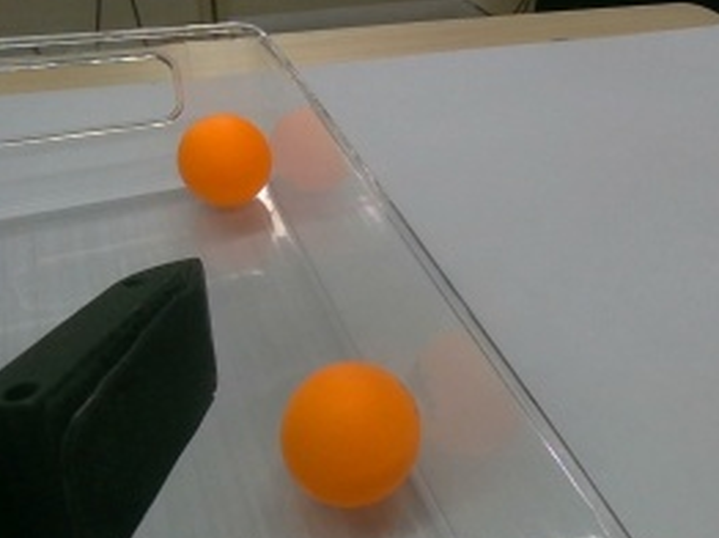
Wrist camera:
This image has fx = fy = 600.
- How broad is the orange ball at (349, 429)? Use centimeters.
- 3.8cm
